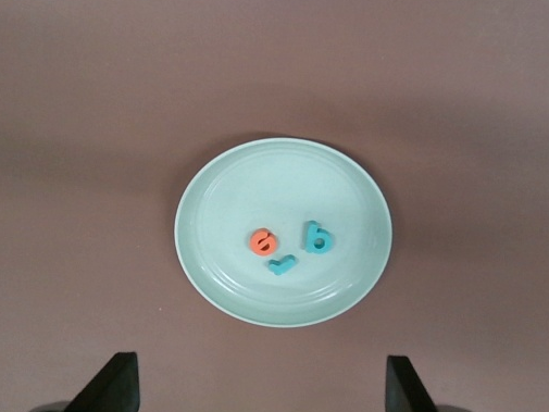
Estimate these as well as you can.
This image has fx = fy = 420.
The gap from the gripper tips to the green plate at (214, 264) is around 10.4 inches.
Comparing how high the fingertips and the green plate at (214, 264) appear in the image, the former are lower.
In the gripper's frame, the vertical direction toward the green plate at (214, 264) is down.
